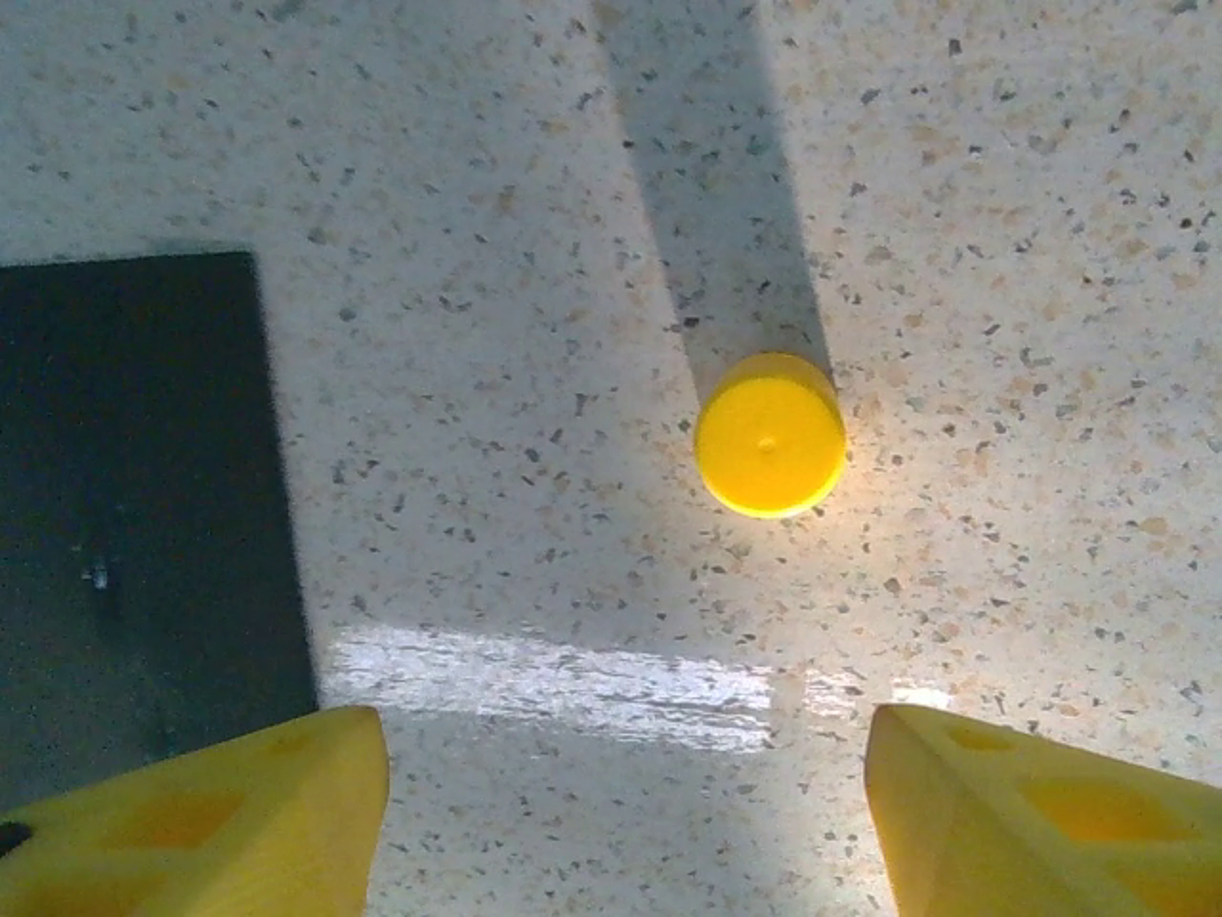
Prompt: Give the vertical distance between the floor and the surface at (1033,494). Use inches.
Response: 0.0 inches

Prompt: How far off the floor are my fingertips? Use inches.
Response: 2.6 inches

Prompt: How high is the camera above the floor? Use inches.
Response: 5.8 inches

